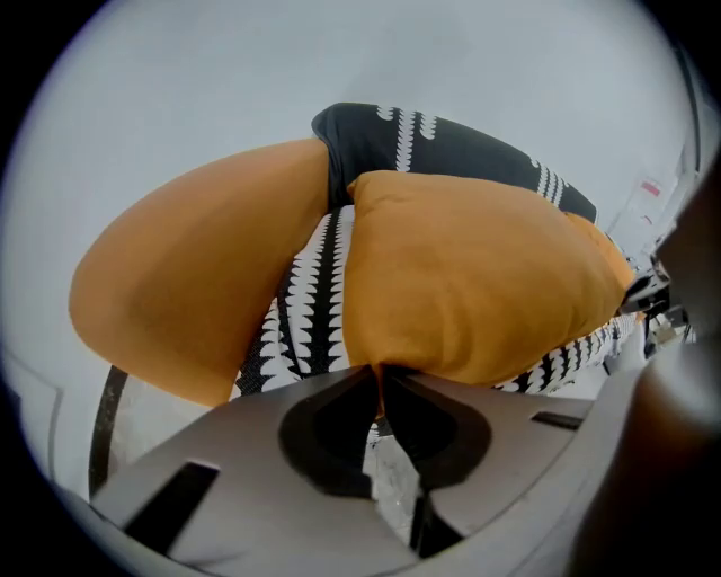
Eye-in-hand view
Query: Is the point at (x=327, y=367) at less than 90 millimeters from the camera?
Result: No.
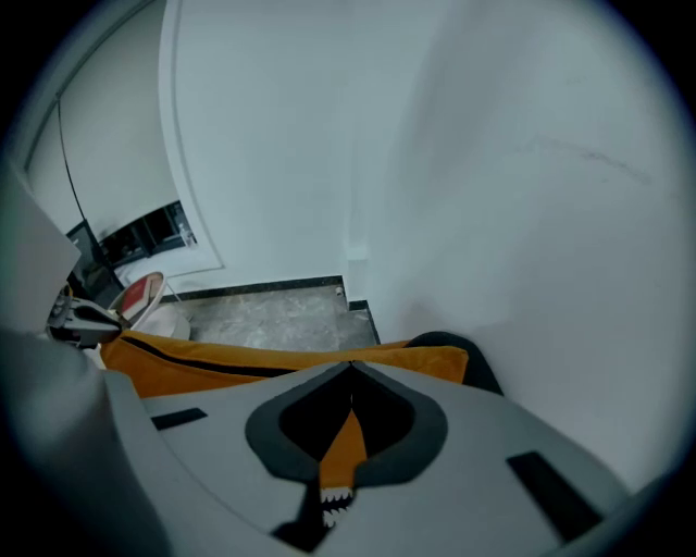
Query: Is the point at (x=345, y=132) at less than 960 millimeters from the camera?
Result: Yes.
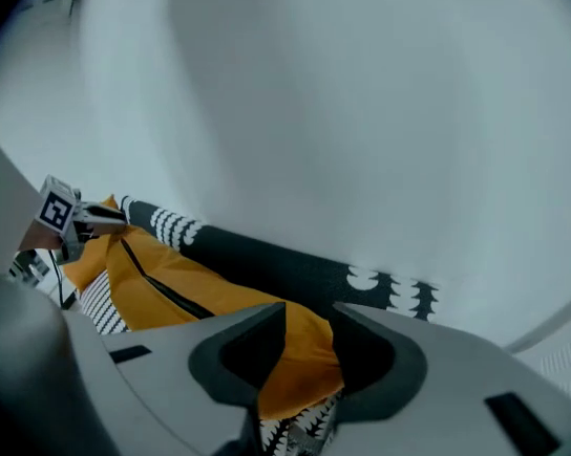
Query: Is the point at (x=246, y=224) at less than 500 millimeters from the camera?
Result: Yes.
